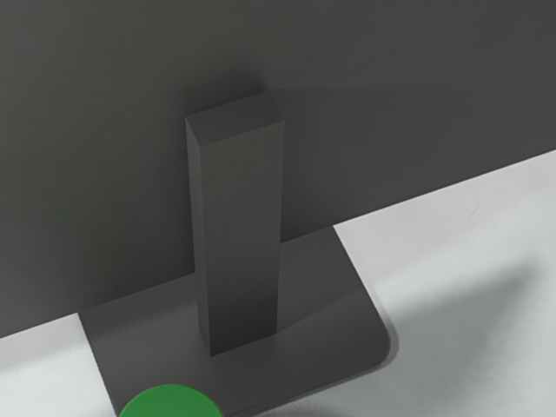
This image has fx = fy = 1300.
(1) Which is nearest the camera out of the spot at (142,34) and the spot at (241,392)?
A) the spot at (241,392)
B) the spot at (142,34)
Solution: B)
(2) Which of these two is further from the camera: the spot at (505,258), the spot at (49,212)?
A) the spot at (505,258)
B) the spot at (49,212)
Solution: A)
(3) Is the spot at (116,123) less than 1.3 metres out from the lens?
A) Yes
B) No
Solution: A)
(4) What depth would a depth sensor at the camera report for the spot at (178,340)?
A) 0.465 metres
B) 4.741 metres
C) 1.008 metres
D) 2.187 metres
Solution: C)
